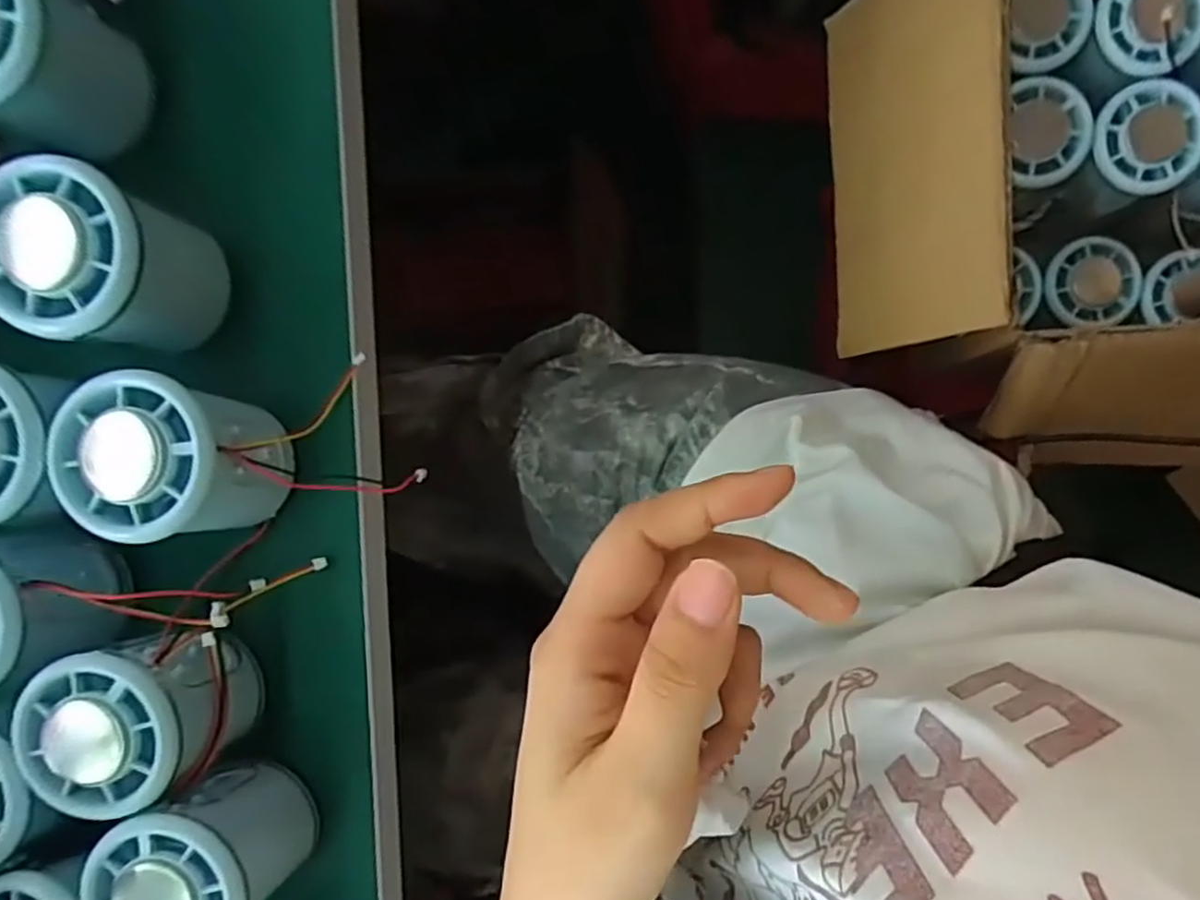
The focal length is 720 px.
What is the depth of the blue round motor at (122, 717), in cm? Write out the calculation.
Edge pixels: (14, 756), (264, 696)
True size: about 9.4 cm
Size in the image = sqrt((264 - 14)^2 + (756 - 696)^2) = 257 px
Depth = focal length * true size / size in the image = 720 * 9.4 / 257 = 26.3 cm
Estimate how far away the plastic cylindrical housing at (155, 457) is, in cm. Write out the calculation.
Edge pixels: (45, 457), (294, 457)
True size: about 8.9 cm
Size in the image = 294 - 45 = 249 px
Depth = focal length * true size / size in the image = 720 * 8.9 / 249 = 25.7 cm
